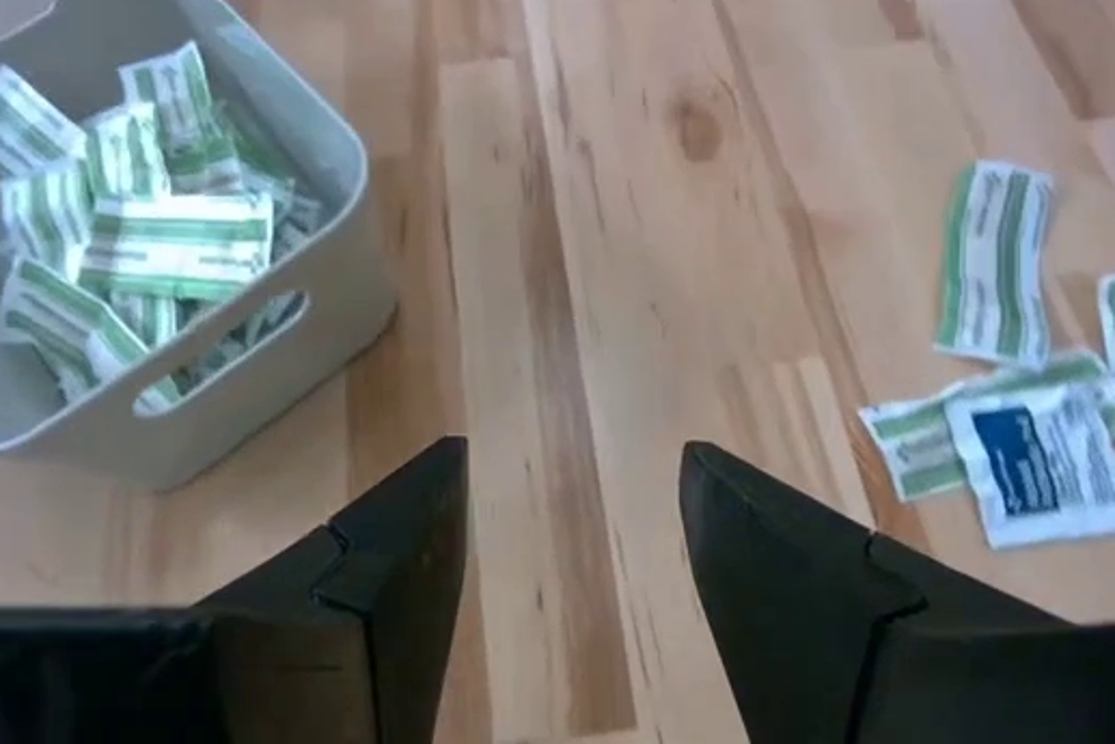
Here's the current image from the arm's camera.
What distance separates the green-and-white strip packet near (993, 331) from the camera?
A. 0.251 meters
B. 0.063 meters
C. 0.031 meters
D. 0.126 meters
A
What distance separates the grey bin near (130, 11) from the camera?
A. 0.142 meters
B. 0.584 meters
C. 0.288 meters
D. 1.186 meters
C
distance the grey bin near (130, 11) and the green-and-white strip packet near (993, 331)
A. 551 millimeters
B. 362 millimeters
B
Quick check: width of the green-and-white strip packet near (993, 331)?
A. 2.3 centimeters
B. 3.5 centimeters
B
